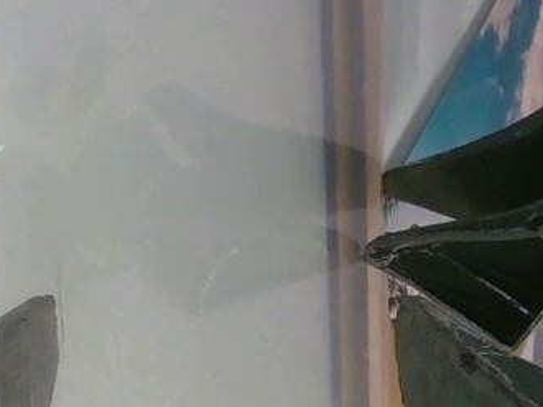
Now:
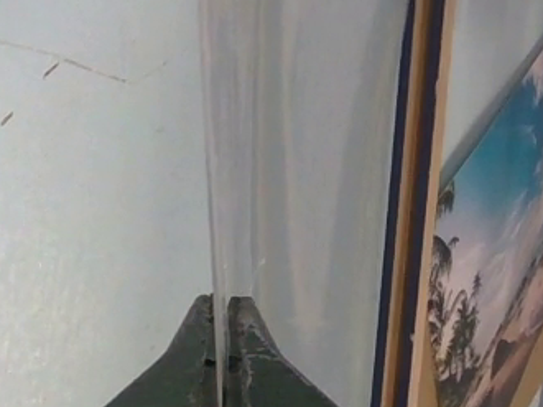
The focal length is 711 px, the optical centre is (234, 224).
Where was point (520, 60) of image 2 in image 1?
[475, 12]
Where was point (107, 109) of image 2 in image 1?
out of view
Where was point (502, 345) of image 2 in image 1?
hidden
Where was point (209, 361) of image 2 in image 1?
on the gripper
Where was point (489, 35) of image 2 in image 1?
out of view
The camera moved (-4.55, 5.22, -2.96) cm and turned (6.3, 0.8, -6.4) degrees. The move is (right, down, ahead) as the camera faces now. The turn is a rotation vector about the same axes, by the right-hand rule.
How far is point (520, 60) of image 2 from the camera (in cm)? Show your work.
Same point in image 1: (475, 12)
Lens distortion: small
With the camera's turn undone = (475, 12) rotated by (-6.3, -0.8, 6.4) degrees = (476, 122)
Parallax in y = 122 - 60 = 62 px
Pixels from centre = 122 - 224 = -102 px
Depth = (focal length * move down - pixels from centre * move ahead) / parallax = (711 * 5.22 - (-102) * (-2.96)) / 62 = (3711.42 - 301.92) / 62 = 3409.5 / 62 = 55.0 cm
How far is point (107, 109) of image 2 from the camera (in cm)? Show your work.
Same point in image 1: out of view, so can't triangulate
Estimated depth ~ 21.0 cm
